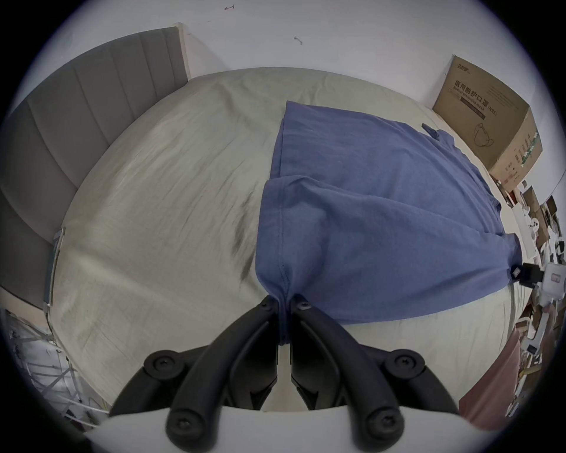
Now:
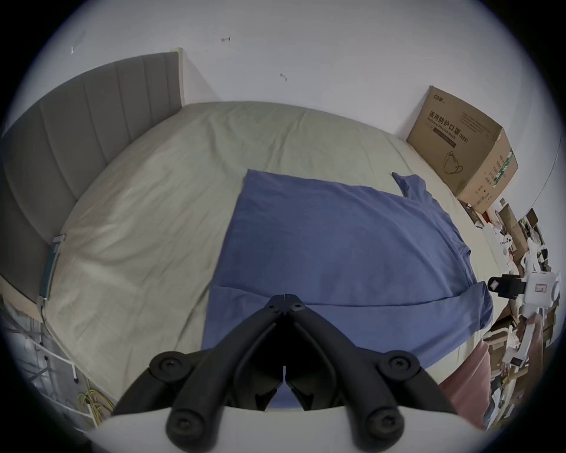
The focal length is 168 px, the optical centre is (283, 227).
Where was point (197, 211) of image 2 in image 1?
[217, 172]
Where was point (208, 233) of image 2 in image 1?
[235, 200]
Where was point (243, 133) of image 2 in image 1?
[264, 91]
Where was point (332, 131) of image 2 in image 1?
[361, 92]
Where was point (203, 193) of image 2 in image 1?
[223, 151]
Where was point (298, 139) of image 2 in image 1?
[329, 96]
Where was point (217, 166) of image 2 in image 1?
[238, 122]
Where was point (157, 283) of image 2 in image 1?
[164, 278]
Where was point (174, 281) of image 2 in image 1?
[188, 274]
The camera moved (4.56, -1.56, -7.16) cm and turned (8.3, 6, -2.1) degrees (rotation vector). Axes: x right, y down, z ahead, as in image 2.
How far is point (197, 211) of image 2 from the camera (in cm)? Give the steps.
In image 1: (217, 172)
Lens distortion: too large to triangulate
Depth ≈ 25.9 cm
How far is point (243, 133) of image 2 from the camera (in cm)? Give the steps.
In image 1: (264, 91)
Lens distortion: too large to triangulate
Depth ≈ 45.9 cm
